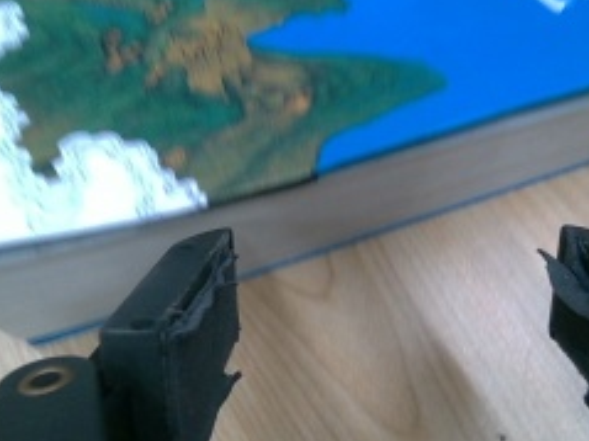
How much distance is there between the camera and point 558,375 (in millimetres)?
119

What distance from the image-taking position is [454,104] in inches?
4.19

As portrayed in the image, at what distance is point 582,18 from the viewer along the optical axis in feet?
0.387

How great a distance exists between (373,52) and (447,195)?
39 millimetres

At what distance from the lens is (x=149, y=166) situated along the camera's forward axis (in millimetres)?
100

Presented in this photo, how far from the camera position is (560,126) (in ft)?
0.377

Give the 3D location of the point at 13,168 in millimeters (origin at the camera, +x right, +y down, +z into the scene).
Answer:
(-49, -9, 99)

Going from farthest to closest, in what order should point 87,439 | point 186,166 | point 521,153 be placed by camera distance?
point 521,153 > point 186,166 > point 87,439

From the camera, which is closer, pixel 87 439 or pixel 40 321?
pixel 87 439

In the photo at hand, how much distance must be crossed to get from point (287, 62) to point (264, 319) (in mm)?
57

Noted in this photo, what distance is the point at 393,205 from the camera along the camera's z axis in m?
0.123

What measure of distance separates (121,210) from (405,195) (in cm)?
6.0

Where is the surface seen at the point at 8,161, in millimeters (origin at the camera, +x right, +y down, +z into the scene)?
(-50, -10, 100)

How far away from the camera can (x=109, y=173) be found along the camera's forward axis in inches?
3.90

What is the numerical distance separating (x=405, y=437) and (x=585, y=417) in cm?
4.2

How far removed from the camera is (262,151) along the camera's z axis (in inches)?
4.01

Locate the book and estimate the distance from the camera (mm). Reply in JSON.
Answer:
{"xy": [321, 77], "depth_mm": 111}

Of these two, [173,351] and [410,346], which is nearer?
[173,351]
